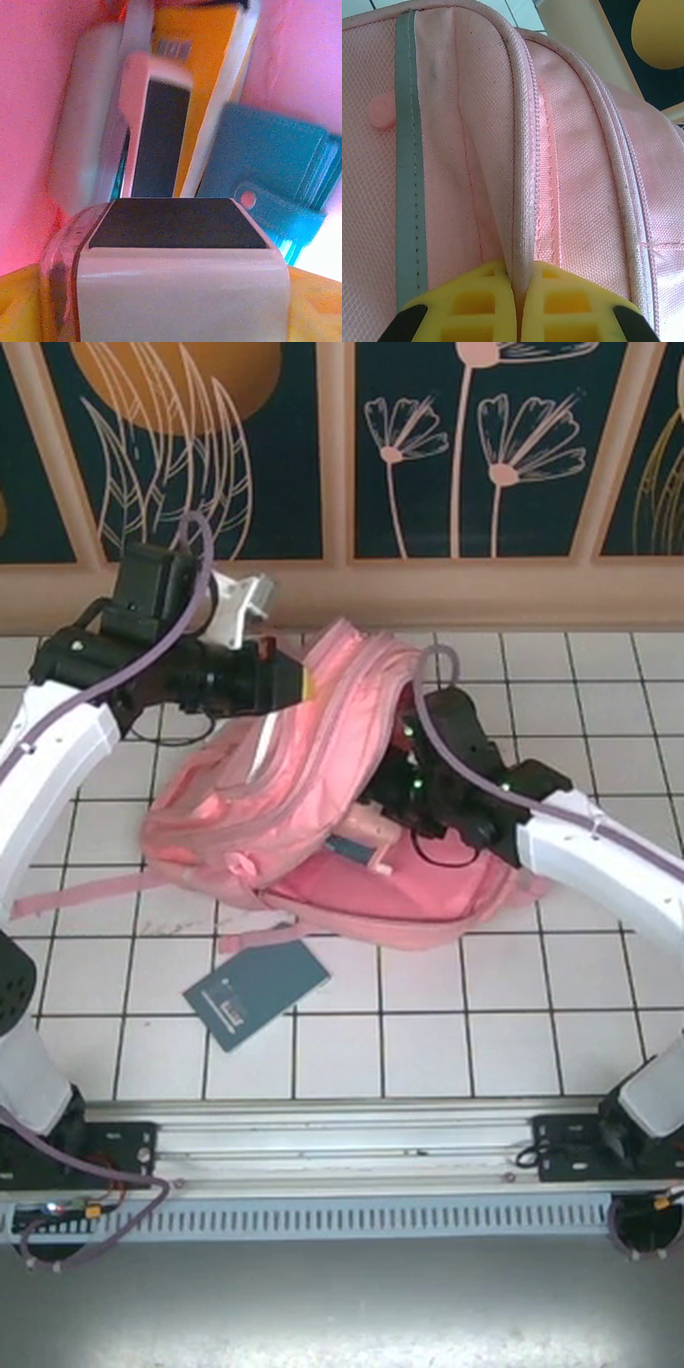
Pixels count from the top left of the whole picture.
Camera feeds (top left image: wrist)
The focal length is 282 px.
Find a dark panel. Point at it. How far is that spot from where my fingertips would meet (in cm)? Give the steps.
Where the fingertips would meet: at (157, 277), depth: about 9.3 cm
Dark panel: at (176, 224), depth: about 7.7 cm
Forward = object depth - fingertip depth = 7.7 - 9.3 = -1.6 cm
Right of the fingertips: about 0.5 cm
Down from the fingertips: about -2.1 cm
Distance = sqrt(forward^2 + right^2 + down^2) = sqrt((-1.6)^2 + 0.5^2 + (-2.1)^2) = 2.7 cm
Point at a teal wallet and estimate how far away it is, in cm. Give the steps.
Pixel: (273, 164)
Edge pixels: (211, 153), (325, 204)
Apparent span = sqrt((325 - 211)^2 + (204 - 153)^2) = 125 px
Physical span: about 8.0 cm
Distance = focal length * physical span / apparent span = 282 * 8.0 / 125 = 18.0 cm
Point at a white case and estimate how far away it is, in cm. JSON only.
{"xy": [84, 142], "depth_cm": 23.2}
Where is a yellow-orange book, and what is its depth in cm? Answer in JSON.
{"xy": [209, 64], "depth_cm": 19.4}
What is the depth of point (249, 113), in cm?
18.2
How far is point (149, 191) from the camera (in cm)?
21.4
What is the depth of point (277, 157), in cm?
16.9
